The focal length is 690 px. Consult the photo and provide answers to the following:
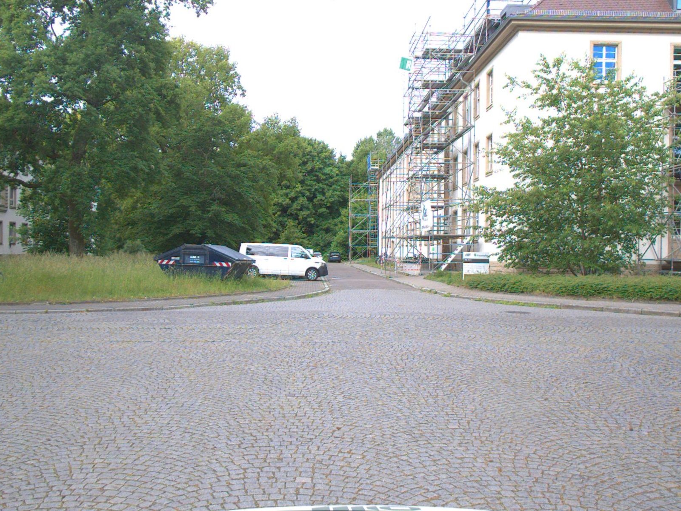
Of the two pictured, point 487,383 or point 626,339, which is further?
point 626,339

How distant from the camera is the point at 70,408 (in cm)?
664

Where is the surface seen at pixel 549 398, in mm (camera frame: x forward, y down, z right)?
(7409, 1460, 2243)

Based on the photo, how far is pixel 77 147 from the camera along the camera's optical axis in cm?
3867

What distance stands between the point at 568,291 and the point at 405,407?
1870 centimetres

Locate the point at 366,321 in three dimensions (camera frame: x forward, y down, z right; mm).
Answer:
(14783, 1359, 552)

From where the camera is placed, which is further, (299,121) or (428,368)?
(299,121)

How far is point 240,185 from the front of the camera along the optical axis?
53.9 m

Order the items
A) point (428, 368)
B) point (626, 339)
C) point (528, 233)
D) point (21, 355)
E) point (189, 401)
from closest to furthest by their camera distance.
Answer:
point (189, 401) < point (428, 368) < point (21, 355) < point (626, 339) < point (528, 233)

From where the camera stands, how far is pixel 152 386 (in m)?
7.72

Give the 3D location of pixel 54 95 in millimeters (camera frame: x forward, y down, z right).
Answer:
(36112, -8094, -15149)

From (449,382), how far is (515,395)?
0.92m

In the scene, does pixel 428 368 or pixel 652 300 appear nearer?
pixel 428 368

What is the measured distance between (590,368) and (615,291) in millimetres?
14897

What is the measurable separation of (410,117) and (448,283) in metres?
19.1

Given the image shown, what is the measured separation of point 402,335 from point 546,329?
3.27m

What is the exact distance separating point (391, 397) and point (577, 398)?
1990mm

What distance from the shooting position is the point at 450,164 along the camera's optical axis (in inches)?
1925

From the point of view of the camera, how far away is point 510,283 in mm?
26246

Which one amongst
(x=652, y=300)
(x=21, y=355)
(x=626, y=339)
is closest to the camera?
(x=21, y=355)

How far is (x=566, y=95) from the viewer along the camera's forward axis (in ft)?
90.1

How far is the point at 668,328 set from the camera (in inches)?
556

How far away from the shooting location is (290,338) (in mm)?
11959
